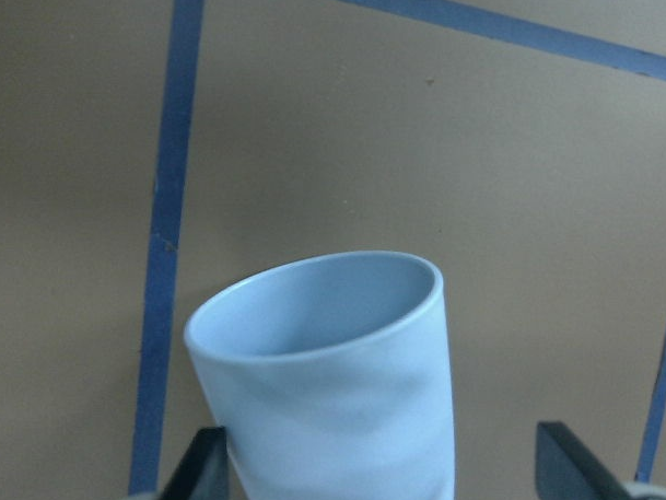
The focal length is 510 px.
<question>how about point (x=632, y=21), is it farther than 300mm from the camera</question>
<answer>No</answer>
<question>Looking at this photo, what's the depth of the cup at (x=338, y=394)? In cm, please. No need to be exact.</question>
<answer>13cm</answer>
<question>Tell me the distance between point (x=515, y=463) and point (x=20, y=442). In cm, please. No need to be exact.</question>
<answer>20cm</answer>
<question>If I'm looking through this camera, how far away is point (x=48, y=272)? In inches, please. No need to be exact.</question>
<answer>7in</answer>
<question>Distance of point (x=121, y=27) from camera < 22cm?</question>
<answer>Yes</answer>
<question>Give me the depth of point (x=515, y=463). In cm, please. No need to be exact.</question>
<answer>23cm</answer>
